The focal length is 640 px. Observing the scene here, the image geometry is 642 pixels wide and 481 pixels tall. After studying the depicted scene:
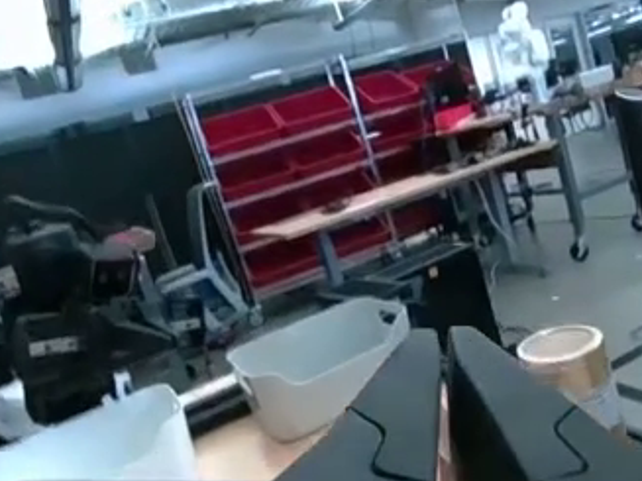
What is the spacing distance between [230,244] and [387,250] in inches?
56.60

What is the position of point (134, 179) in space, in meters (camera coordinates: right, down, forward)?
(-1.230, -0.405, 4.366)

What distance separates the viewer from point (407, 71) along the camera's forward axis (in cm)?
485.9

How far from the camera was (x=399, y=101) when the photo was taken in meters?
4.665

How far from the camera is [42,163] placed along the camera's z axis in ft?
14.141

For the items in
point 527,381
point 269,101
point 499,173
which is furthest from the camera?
point 269,101

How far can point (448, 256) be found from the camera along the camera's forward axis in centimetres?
270.9

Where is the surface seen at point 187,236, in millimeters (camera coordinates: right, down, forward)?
(-832, -24, 4115)

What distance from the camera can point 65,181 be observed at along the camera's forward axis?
4300mm

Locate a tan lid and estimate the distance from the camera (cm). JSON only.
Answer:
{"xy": [562, 358], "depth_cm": 39.5}

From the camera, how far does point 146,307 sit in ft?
2.080

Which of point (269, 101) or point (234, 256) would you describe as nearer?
point (234, 256)

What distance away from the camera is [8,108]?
4589 mm

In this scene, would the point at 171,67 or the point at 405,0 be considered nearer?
the point at 171,67

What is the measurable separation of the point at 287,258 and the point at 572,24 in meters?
3.078

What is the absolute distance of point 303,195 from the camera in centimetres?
439.6

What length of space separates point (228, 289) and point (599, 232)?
2.516 m

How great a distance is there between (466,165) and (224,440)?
11.083ft
